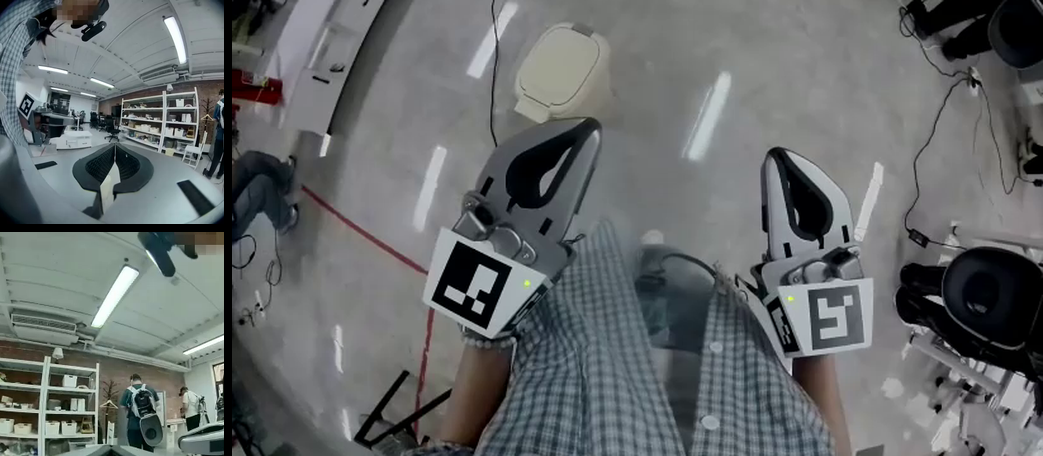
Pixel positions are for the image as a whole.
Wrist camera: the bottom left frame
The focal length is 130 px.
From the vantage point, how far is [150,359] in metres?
3.59

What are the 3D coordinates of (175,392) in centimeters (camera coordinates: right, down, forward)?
(226.5, 160.9, 405.3)

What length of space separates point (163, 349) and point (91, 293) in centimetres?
250.3

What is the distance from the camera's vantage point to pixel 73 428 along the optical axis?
1.77 metres

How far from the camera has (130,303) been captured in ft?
7.73

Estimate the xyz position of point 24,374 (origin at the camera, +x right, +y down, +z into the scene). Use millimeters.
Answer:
(-1842, 531, 2360)

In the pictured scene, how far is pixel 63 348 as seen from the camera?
300.2 cm

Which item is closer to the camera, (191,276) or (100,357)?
(191,276)

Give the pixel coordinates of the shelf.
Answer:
(25,414)

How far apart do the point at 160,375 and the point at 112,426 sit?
285.7 cm

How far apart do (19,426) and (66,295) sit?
7.563ft

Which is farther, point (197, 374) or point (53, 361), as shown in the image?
point (197, 374)

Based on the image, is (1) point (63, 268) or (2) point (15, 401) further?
(2) point (15, 401)

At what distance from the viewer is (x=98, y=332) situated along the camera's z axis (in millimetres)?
3018

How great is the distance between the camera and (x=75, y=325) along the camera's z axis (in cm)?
234.0

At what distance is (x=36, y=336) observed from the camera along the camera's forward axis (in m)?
2.60

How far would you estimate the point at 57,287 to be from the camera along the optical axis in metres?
2.00

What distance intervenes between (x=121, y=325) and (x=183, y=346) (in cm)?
202.7
